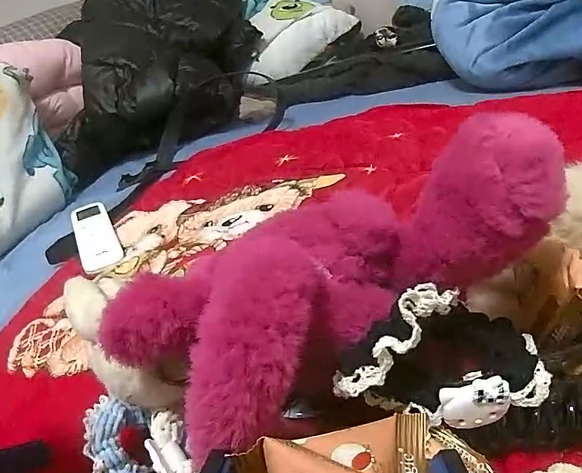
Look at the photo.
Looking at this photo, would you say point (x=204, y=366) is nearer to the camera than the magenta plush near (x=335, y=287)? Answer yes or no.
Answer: Yes.
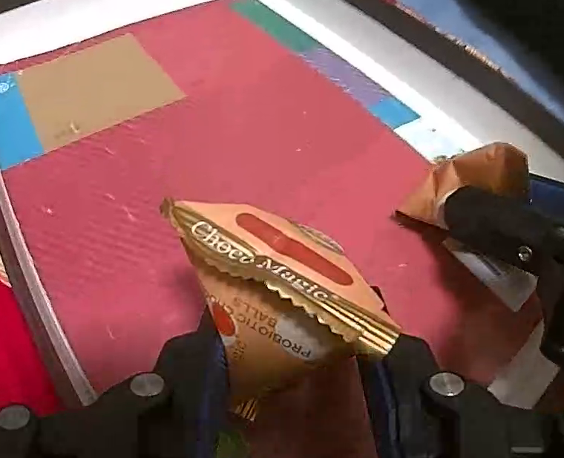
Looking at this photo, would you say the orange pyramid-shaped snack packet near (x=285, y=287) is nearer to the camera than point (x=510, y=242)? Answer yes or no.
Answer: Yes.
